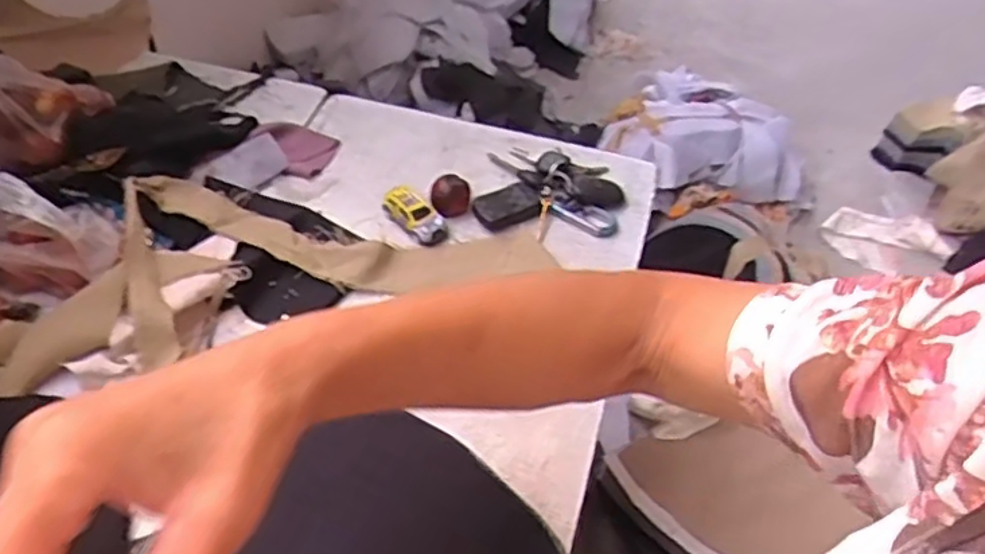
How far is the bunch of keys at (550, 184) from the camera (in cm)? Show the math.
Edge pixels: (475, 197), (623, 205)
True span ≈ 13.1 cm
Span in the image = √((623 − 475)² + (205 − 197)²) = 148 px
Focal length ≈ 770 px
Distance from the camera = focal length × true span / span in the image = 770 × 13.1 / 148 = 68.2 cm
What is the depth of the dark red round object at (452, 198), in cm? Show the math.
Edge pixels: (450, 173), (450, 218)
True span ≈ 3.9 cm
Span in the image = 218 − 173 = 45 px
Distance from the camera = focal length × true span / span in the image = 770 × 3.9 / 45 = 66.7 cm
